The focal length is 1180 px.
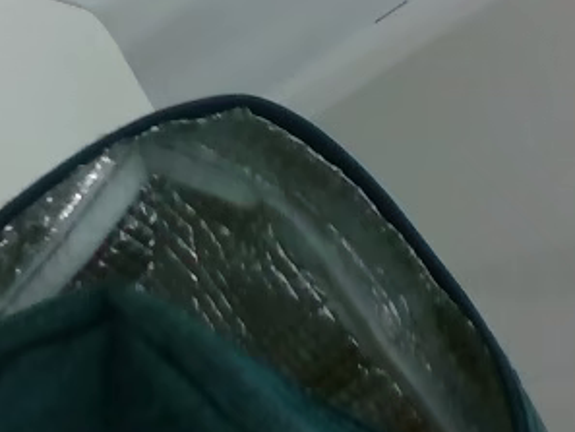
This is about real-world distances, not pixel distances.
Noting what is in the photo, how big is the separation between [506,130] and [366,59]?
7.89 inches

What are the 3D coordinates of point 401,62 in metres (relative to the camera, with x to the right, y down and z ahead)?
(0.137, -0.185, 1.450)

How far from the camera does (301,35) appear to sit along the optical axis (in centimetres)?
115.3

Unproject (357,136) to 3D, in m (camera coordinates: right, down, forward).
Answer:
(0.086, -0.098, 1.471)

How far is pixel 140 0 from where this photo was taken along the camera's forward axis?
0.840 m

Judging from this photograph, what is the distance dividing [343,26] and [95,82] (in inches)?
19.02

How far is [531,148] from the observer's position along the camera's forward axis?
4.732 ft

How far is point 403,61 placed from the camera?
1.450 metres

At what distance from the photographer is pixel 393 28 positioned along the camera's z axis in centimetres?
130.5

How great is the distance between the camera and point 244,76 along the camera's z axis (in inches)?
46.62

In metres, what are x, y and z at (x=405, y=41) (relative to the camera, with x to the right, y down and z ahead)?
(0.135, -0.201, 1.384)

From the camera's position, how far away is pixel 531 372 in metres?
1.487

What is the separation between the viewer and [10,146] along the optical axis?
60.1cm

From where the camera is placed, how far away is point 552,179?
1.445m

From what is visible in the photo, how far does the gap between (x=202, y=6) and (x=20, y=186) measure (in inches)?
14.74

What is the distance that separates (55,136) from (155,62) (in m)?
0.342

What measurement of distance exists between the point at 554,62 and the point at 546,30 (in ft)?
0.129

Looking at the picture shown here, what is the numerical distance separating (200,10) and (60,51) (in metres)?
0.214
